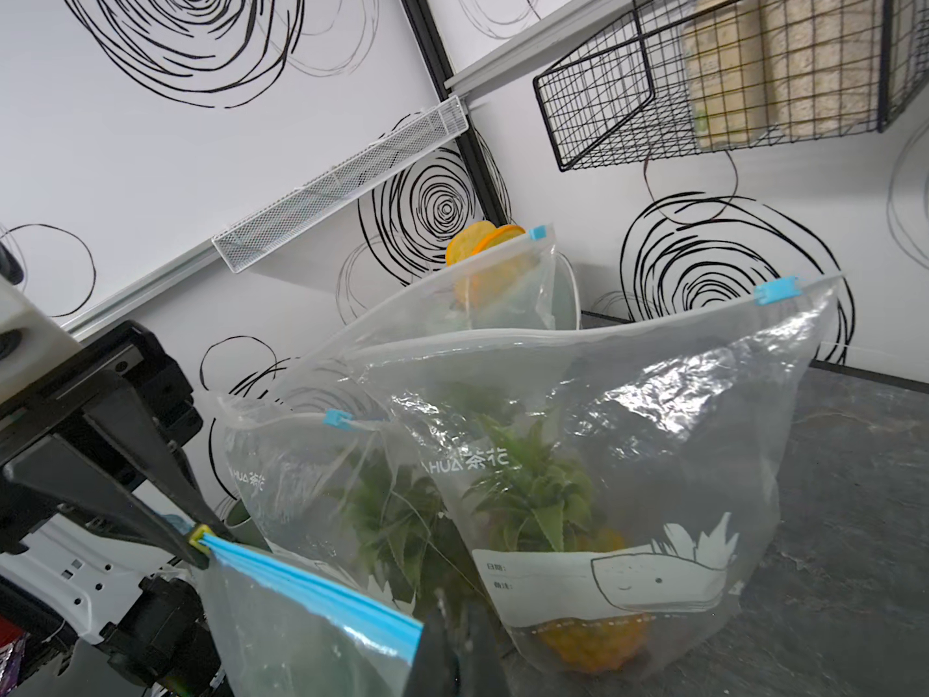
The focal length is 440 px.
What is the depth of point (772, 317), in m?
0.18
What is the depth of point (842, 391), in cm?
46.3
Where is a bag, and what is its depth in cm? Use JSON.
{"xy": [599, 443], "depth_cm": 24.2}
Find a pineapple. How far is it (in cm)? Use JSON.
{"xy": [534, 495], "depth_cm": 27.1}
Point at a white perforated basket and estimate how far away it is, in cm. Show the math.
Position in the image: (257, 235)
Edge pixels: (222, 257), (462, 108)
Span in the image = √((462 - 222)² + (257 - 108)²) = 282 px
Physical span ≈ 45.2 cm
Distance = focal length × physical span / span in the image = 440 × 45.2 / 282 = 70.5 cm
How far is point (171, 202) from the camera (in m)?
0.66
